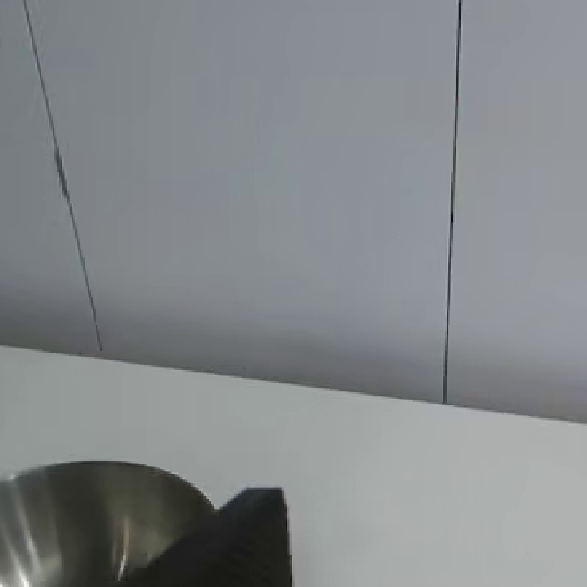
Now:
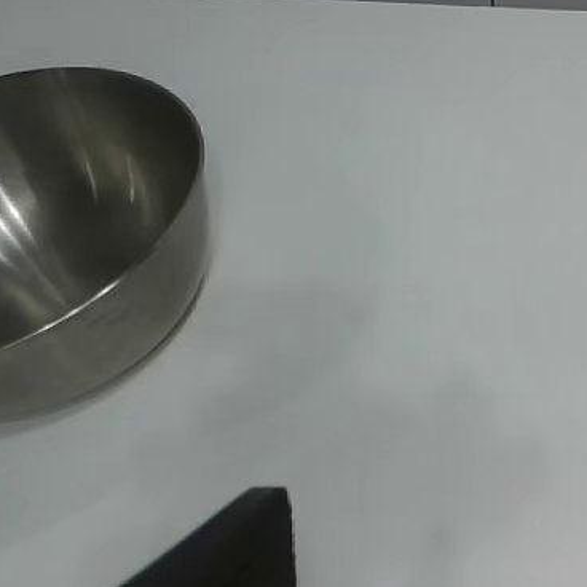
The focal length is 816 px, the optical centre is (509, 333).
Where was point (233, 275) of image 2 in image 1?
out of view
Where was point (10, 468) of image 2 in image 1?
out of view
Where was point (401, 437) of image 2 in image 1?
out of view
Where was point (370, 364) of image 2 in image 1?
out of view
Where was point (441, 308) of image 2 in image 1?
out of view
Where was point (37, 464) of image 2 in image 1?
out of view
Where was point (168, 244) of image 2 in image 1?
out of view
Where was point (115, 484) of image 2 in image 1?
out of view
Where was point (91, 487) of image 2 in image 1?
out of view
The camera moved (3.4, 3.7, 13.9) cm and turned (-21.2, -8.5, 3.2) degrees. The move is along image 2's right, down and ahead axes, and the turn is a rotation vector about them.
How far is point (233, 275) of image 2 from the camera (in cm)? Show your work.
In image 1: out of view, so can't triangulate
Estimated depth ≈ 43.7 cm
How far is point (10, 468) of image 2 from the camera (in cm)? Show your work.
In image 1: out of view, so can't triangulate
Estimated depth ≈ 35.9 cm
